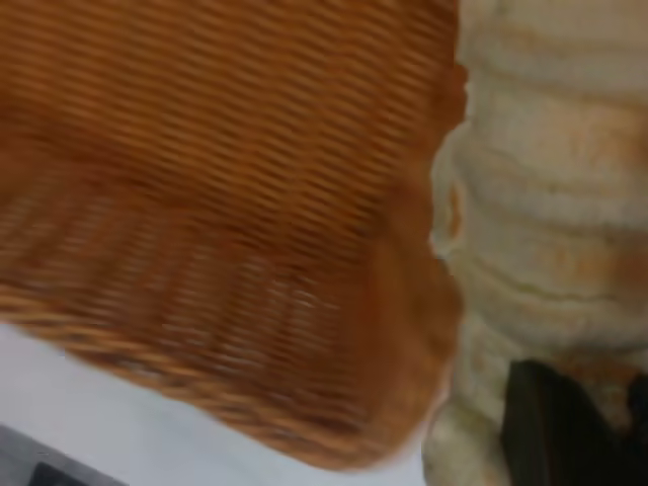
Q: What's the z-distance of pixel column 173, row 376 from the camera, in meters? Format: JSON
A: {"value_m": 0.22}
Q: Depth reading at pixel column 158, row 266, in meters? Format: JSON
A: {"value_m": 0.25}
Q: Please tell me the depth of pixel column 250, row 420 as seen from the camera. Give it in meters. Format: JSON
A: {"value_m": 0.22}
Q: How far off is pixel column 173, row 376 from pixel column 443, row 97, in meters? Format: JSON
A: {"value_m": 0.15}
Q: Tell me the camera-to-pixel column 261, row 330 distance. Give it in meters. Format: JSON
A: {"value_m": 0.24}
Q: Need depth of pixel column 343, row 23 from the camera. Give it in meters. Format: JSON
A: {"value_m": 0.25}
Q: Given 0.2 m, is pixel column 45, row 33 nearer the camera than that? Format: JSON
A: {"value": false}
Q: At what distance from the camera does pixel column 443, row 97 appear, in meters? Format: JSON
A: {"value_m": 0.26}
